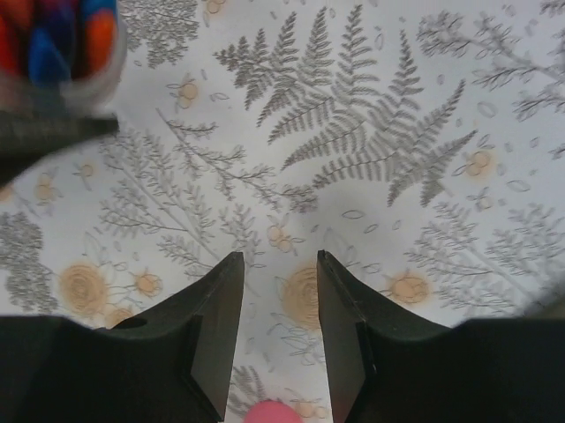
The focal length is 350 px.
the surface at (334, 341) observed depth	0.097 m
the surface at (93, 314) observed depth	0.254 m
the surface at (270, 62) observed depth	0.207 m
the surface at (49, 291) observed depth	0.260 m
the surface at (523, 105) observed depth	0.183 m
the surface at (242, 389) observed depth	0.236 m
